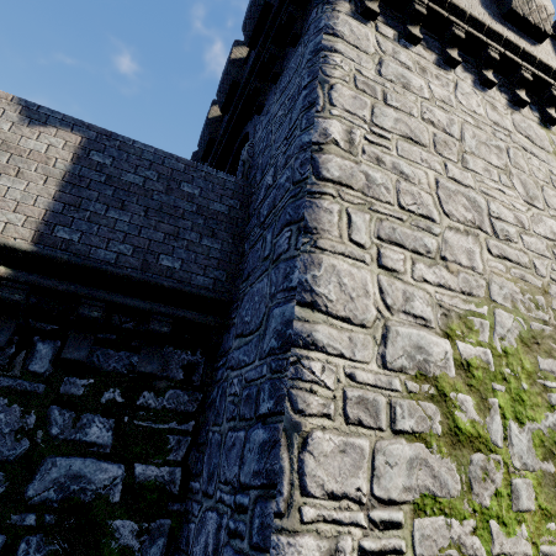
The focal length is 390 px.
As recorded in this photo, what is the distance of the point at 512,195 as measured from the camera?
6.75m

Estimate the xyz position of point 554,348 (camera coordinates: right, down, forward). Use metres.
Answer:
(4.05, 1.01, 5.65)

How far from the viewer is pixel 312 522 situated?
3511 millimetres

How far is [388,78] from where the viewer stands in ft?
21.4

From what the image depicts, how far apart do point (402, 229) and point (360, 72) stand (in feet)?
9.68

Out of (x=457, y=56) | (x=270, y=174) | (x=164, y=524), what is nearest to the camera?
(x=164, y=524)

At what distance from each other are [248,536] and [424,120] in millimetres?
6383

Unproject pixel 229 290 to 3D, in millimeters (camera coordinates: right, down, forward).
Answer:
(-789, 181, 6709)

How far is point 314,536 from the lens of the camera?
3.48 m

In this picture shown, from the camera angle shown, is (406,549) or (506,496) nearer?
(406,549)

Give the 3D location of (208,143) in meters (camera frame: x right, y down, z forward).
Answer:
(-2.36, -4.70, 13.51)

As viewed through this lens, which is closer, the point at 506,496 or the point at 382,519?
the point at 382,519

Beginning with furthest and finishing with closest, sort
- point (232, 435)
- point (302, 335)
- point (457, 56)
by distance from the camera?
point (457, 56), point (232, 435), point (302, 335)

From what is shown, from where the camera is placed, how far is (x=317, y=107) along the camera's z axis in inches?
223

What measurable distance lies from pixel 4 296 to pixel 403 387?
208 inches

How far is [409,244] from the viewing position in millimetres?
5227

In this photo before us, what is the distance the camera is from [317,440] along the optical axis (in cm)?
378

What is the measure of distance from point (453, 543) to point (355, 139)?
16.1 ft

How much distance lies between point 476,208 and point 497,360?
2.46 meters

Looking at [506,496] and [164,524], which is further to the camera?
[164,524]

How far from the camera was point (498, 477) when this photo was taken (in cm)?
444

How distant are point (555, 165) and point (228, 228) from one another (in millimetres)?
6933

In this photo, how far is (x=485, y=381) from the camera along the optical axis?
16.0 ft
